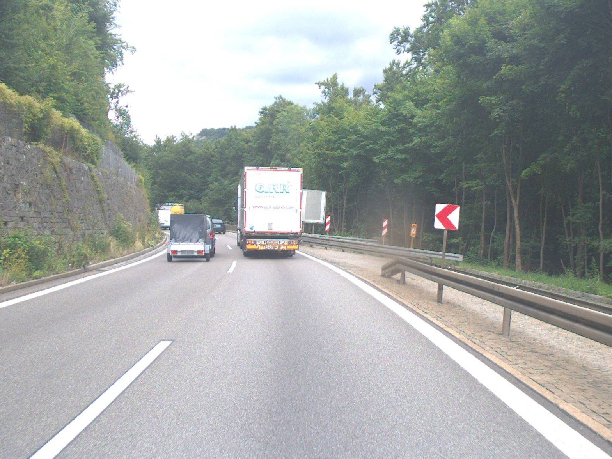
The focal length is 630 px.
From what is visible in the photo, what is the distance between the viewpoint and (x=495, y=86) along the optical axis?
29.2 m

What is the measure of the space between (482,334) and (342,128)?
142ft

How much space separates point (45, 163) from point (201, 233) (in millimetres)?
5950

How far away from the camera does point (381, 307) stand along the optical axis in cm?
1195

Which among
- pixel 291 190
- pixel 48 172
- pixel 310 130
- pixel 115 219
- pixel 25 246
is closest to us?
pixel 25 246

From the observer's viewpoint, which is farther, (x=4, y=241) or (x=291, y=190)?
(x=291, y=190)

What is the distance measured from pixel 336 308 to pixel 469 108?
81.1 ft

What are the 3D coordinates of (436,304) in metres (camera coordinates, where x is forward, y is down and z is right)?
(12.71, 1.44, 2.64)

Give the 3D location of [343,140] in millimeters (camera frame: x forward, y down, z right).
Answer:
(50668, -6790, 3028)

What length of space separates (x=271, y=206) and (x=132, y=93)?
5705cm

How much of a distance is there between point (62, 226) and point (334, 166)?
38698 millimetres

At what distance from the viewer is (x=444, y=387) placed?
6.06 meters

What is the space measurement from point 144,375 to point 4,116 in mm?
16594

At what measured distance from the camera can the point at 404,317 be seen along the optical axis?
34.2 ft

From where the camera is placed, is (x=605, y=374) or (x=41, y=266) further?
(x=41, y=266)

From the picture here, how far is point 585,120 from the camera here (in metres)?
28.6

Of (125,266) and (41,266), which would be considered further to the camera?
(125,266)

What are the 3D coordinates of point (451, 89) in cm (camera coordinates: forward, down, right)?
(3238, -691, 751)

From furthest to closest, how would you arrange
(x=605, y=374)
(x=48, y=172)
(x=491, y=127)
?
(x=491, y=127), (x=48, y=172), (x=605, y=374)

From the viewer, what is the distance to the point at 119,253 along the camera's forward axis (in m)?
26.7

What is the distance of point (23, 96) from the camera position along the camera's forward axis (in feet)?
74.6

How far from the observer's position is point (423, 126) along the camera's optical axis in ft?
134

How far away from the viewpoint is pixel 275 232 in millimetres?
27146
